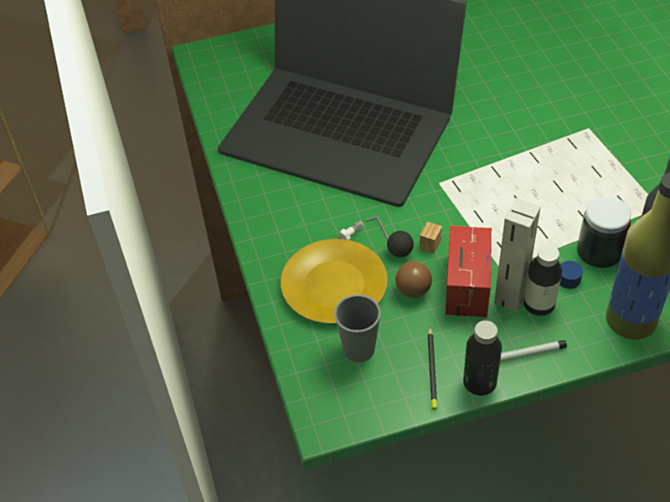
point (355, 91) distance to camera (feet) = 6.1
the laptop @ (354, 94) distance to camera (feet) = 6.1
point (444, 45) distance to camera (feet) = 5.7
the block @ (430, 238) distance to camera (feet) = 5.3
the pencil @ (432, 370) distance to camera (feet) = 4.9
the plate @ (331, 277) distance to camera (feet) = 5.3
